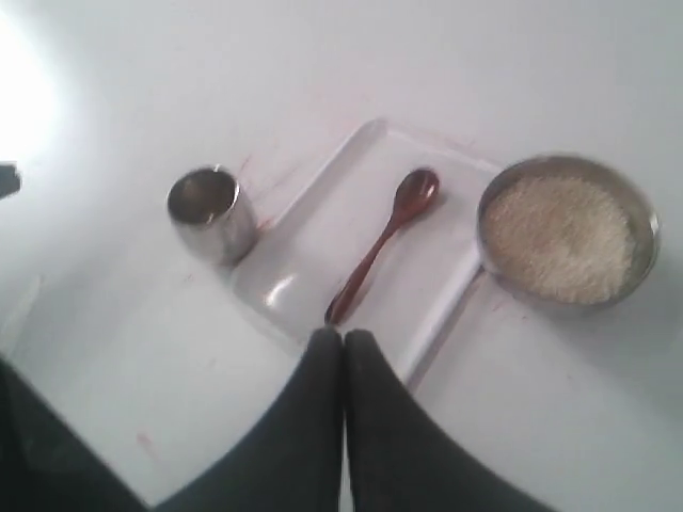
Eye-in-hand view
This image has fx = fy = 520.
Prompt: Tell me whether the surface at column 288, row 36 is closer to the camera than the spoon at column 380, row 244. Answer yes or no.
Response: no

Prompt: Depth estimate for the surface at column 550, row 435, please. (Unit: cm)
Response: The surface at column 550, row 435 sits about 41.4 centimetres away.

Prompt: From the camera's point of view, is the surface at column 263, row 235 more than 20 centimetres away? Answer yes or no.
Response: yes

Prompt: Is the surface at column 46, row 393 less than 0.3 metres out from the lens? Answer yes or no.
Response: no

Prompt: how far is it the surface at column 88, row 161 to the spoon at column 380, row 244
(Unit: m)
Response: I'd say 0.391 metres.

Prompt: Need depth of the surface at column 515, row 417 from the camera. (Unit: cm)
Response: 42.4 centimetres or so.

